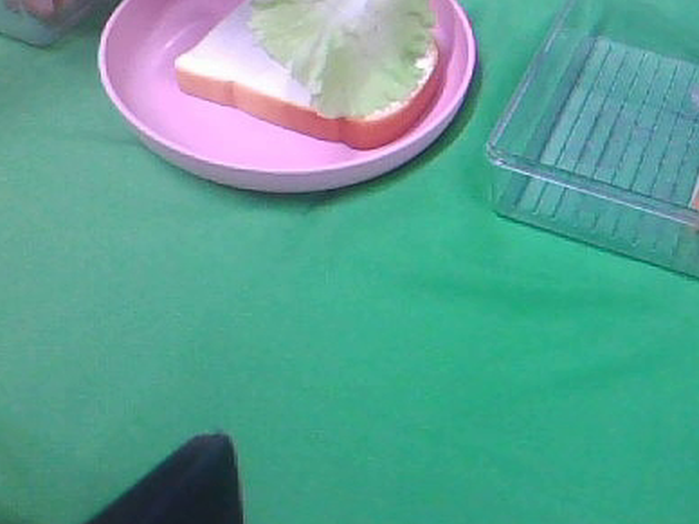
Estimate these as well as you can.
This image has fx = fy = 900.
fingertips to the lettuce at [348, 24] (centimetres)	39.0
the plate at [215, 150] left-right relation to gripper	left
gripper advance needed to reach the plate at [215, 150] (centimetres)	37.5
